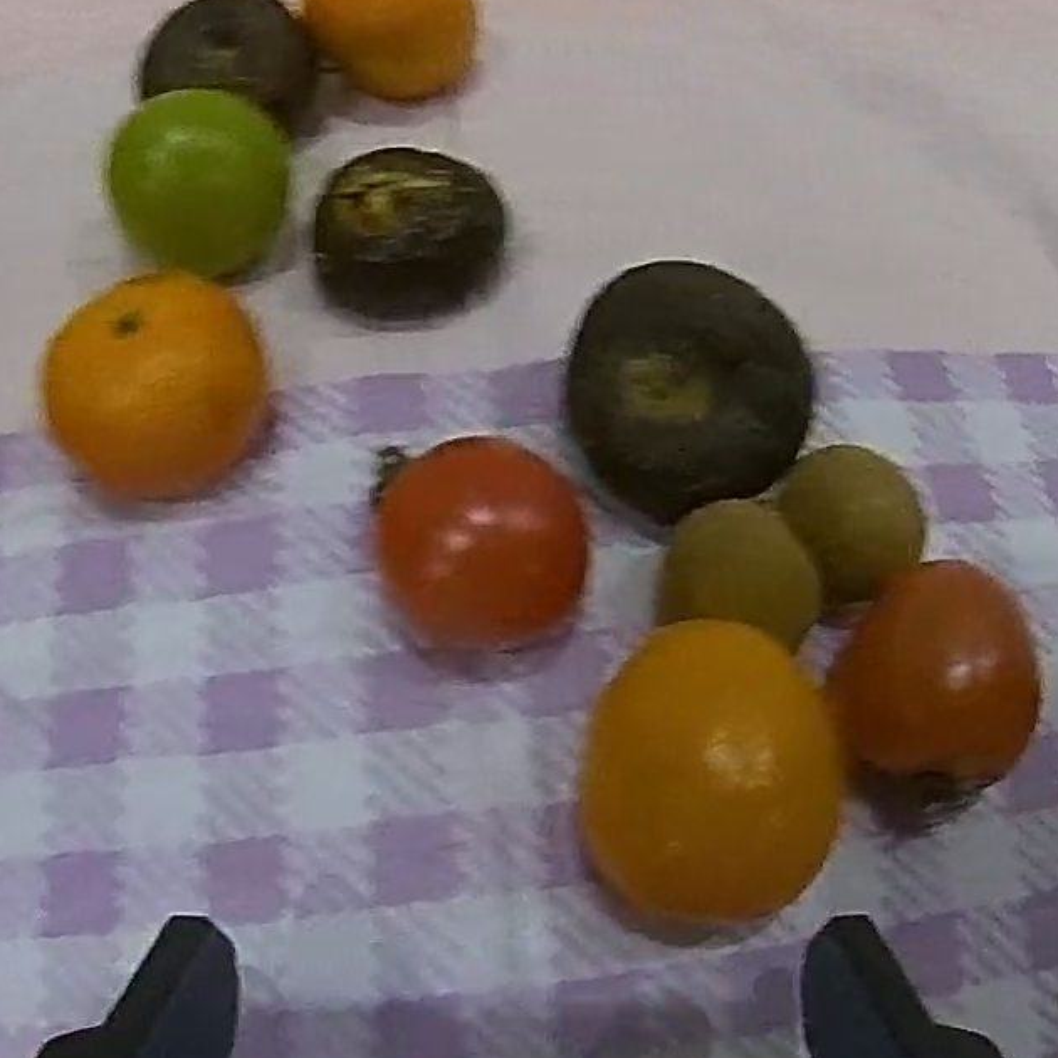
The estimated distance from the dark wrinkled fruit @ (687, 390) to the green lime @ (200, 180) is 0.093 m.
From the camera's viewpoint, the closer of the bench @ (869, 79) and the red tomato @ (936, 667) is the red tomato.
